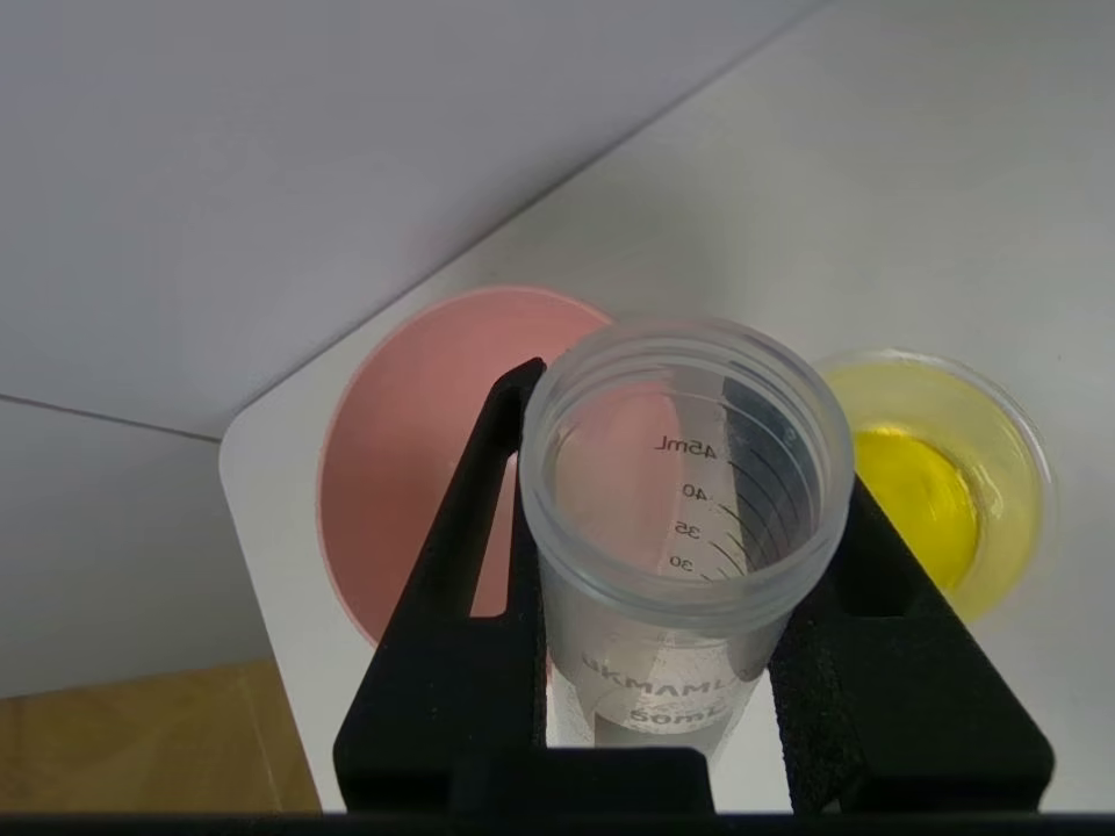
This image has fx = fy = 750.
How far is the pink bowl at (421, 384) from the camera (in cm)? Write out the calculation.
Real size ≈ 13.1 cm
Edge pixels: (325, 562), (526, 287)
Size in pixels = √((526 - 325)² + (562 - 287)²) = 341 px
Distance = focal length · real size / size in pixels = 750 · 13.1 / 341 = 28.8 cm
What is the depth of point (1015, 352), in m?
0.289
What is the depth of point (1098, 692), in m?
0.260
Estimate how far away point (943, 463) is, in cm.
28.6
